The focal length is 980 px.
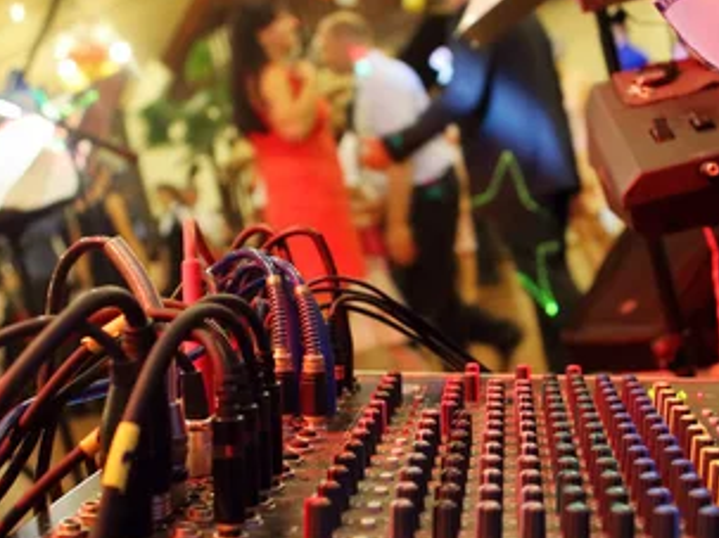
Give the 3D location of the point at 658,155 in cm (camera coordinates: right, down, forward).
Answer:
(38, -15, 125)

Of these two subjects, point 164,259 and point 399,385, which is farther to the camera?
point 164,259

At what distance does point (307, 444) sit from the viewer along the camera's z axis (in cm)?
75

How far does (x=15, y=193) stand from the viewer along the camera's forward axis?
349cm

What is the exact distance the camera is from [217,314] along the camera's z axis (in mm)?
557

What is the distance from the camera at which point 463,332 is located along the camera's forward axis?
3.39 metres

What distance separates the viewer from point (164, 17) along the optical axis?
146 inches

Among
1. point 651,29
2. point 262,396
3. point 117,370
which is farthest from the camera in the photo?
point 651,29

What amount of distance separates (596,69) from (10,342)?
2999 mm

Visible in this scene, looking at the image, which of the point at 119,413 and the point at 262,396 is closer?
the point at 119,413

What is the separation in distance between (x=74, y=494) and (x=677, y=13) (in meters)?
0.59

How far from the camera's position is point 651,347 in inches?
99.9

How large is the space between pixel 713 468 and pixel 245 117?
125 inches

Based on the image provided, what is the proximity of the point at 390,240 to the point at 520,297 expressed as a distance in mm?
499

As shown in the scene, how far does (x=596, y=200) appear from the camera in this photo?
328cm

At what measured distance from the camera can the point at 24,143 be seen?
3689 mm

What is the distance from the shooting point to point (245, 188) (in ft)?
11.9

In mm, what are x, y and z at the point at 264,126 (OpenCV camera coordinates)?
(-336, -505, 3603)

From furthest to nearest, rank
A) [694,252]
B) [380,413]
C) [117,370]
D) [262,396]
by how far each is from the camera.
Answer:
[694,252] → [380,413] → [262,396] → [117,370]

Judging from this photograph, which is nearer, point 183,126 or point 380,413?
point 380,413

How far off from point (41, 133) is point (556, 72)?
1.86 m

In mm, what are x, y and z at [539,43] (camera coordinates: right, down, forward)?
(605, -750, 3309)

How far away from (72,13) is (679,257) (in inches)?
96.6
